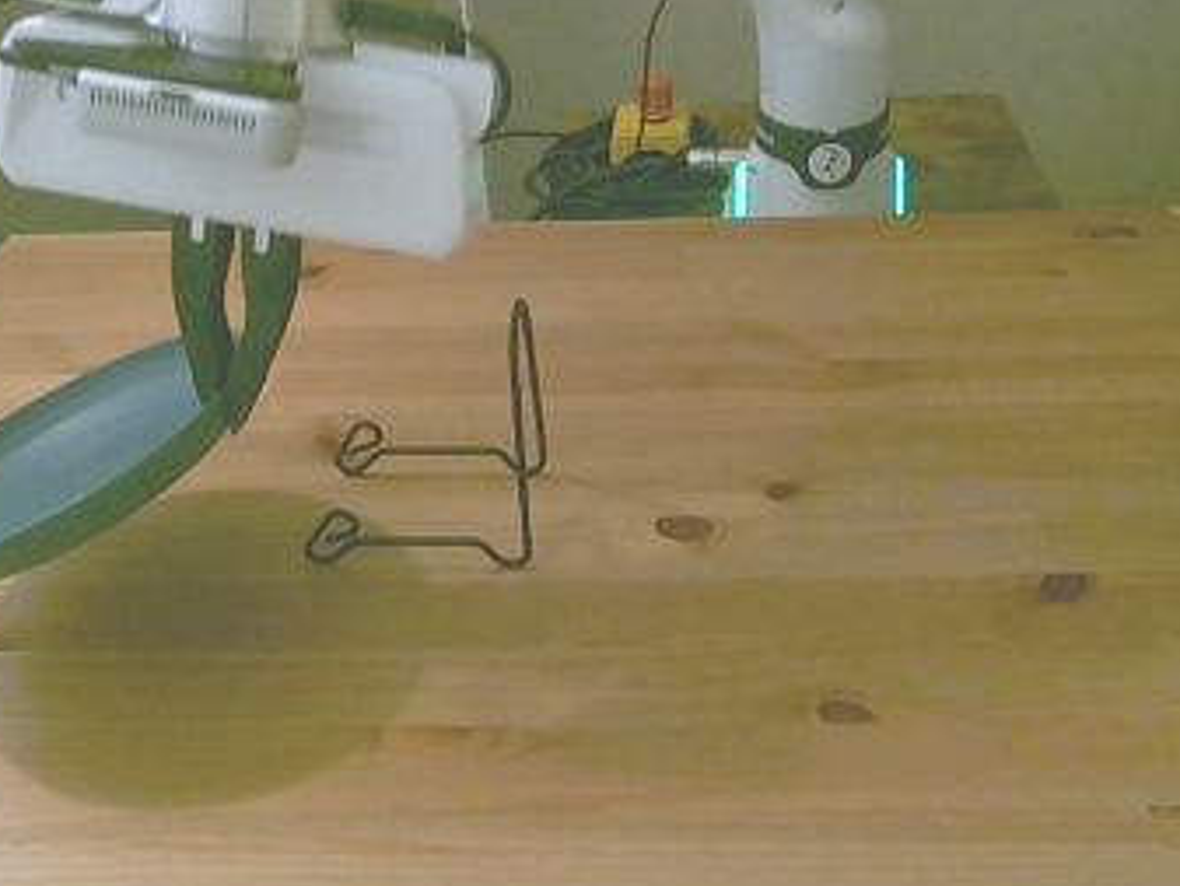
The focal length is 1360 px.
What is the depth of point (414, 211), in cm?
54.4
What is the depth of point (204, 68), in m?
0.522
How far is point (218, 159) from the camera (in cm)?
54.8
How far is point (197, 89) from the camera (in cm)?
54.2
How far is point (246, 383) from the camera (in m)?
0.590
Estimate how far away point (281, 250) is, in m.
0.566
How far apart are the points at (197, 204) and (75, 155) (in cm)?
5.4
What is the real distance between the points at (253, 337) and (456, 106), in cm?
13.8
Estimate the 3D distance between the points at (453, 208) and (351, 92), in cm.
5.9
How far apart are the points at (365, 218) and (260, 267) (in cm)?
5.6
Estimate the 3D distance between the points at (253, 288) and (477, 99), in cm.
12.7
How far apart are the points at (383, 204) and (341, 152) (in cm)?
2.6
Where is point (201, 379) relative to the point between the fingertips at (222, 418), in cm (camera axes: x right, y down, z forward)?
-0.4, -1.8, -1.8
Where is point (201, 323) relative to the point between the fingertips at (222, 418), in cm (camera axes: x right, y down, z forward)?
-0.1, -4.2, -2.7
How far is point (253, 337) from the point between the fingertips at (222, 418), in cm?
5.1
